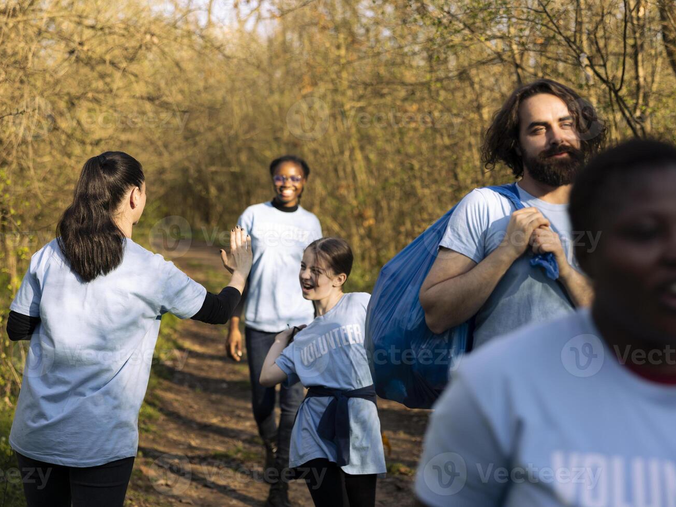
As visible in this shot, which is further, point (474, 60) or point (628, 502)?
point (474, 60)

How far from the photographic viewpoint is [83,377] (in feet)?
9.45

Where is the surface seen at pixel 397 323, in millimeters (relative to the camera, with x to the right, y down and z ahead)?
(210, 246, 2741)

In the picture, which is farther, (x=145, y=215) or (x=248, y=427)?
(x=145, y=215)

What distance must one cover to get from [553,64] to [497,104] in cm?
138

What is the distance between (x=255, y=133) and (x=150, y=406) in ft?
28.6

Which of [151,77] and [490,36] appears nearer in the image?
[490,36]

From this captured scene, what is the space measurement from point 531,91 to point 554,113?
0.46 ft

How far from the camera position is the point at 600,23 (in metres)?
5.19

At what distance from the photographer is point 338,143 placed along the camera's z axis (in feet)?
42.8

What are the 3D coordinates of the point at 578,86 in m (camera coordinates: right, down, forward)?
(1.70, -1.18, 5.48)

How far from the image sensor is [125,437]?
2947 mm

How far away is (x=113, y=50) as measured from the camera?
7.45 meters

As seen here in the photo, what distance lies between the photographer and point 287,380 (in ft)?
13.0

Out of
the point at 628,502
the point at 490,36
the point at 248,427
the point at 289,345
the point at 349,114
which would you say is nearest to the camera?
the point at 628,502

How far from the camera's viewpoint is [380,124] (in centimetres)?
1098

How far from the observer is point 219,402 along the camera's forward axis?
799 centimetres

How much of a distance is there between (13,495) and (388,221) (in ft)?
28.2

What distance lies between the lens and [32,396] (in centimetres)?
290

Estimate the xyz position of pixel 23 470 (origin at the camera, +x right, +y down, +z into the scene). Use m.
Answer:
(-1.18, 0.81, 2.92)

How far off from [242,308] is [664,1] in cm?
351

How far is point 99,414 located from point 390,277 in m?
1.19

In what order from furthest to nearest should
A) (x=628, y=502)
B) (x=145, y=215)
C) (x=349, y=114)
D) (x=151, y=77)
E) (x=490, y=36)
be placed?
(x=145, y=215)
(x=349, y=114)
(x=151, y=77)
(x=490, y=36)
(x=628, y=502)
